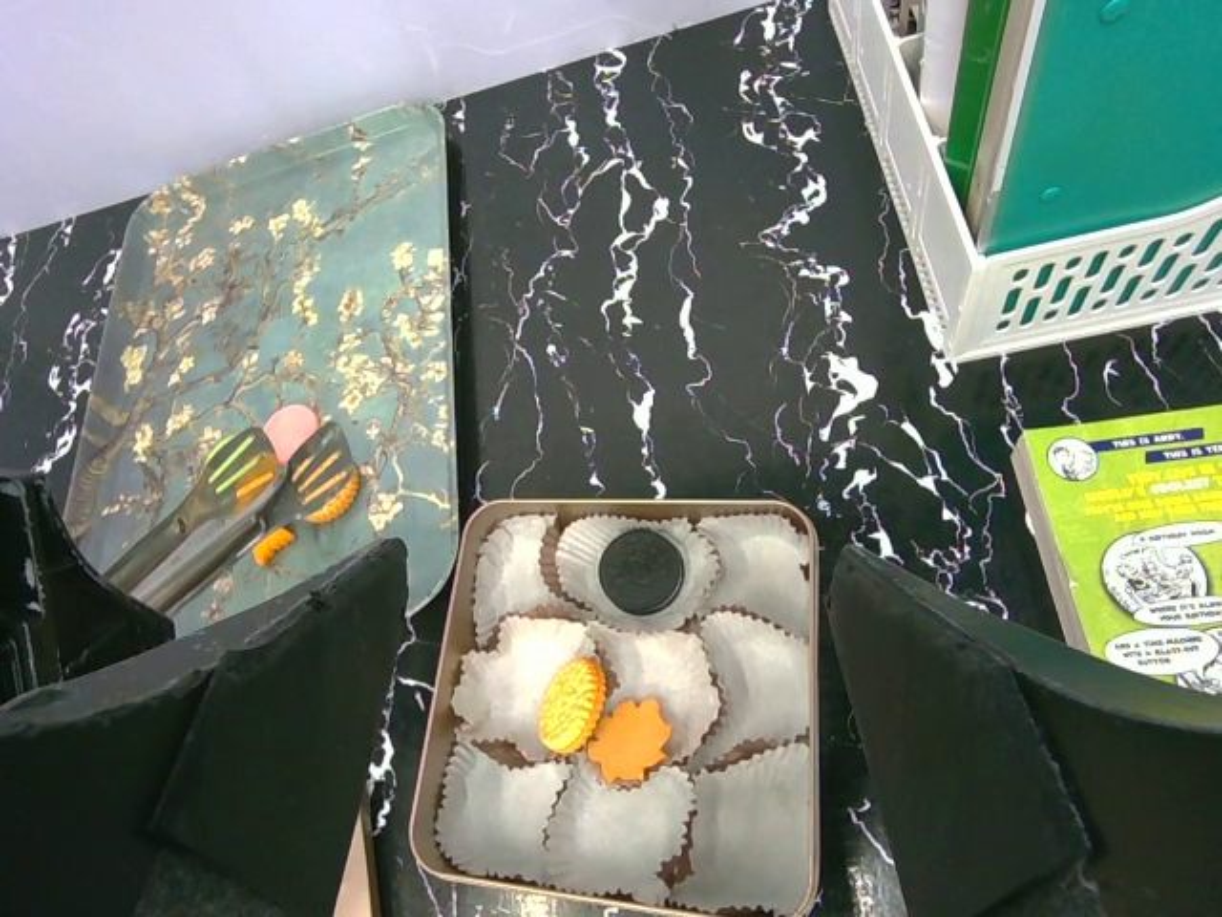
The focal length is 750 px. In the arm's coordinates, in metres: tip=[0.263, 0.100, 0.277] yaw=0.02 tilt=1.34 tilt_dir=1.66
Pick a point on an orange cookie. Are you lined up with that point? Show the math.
Orange cookie: pixel (575, 698)
Going straight down, the gripper lands at: (759, 721)
Error right in the image ≈ -0.089 m
Error up in the image ≈ 0.013 m
Image right, in the arm's axes = (cos(yaw), sin(yaw)) = (cos(0.02), sin(0.02)) = (1.000, 0.020)
Image up, in the arm's axes = (-sin(yaw), cos(yaw)) = (-0.020, 1.000)
Move = error right × image right + error up × image up = -0.089 × (1.000, 0.020) + 0.013 × (-0.020, 1.000) = (-0.089, 0.011) m
Goal = tip + move = (0.263, 0.100) + (-0.089, 0.011) = (0.174, 0.111) m
Length of the move = √((-0.089)² + 0.011²) = 0.090 m
Lined up (within 0.02 m)? 0.090 ≥ 0.02, so no
